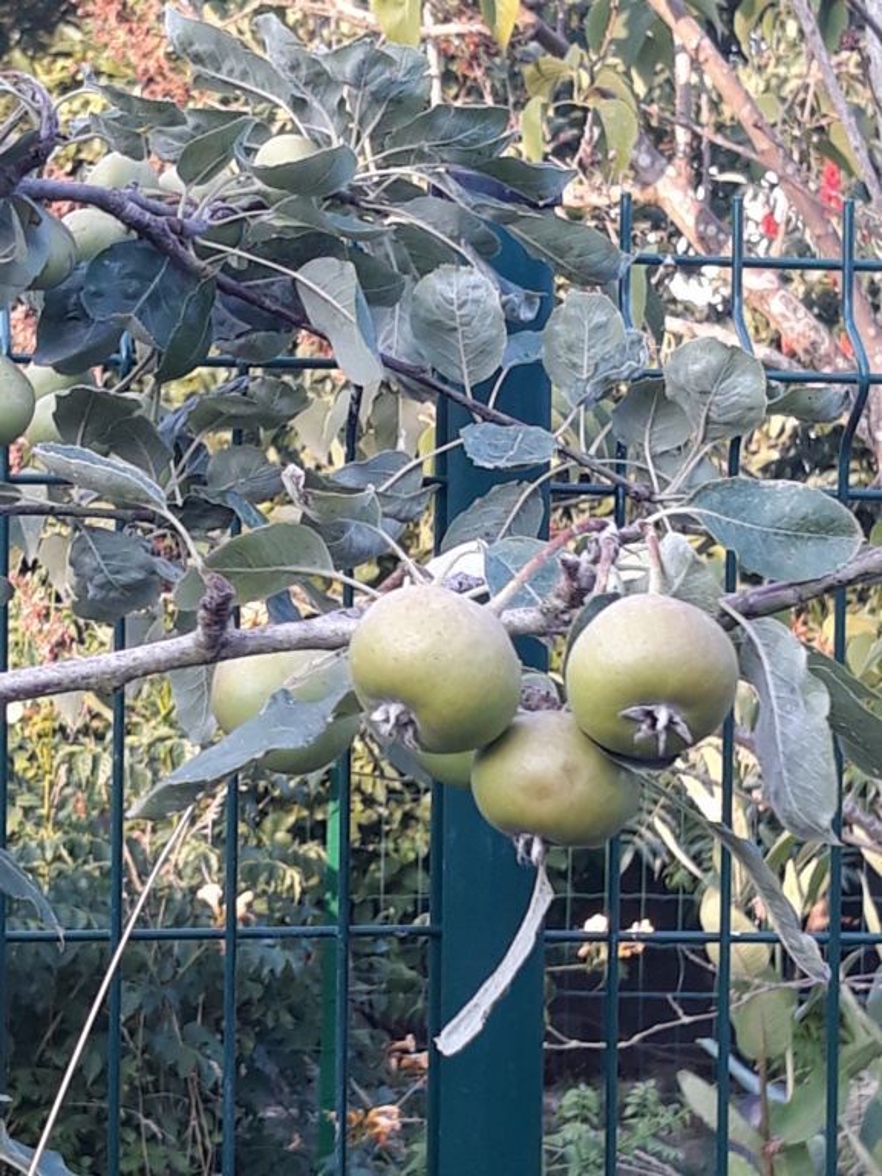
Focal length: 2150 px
the fruit calyx at (657, 725) major axis length ... 2 centimeters
the green fruit at (651, 677) physical width ... 5 centimeters
width of the dark green leaf at (778, 527) in scene ... 3 centimeters
the cluster of green fruit at (486, 725) max extent ... 14 centimeters
Euclidean the dark green leaf at (778, 527)–the cluster of green fruit at (486, 725) ... 16 centimeters
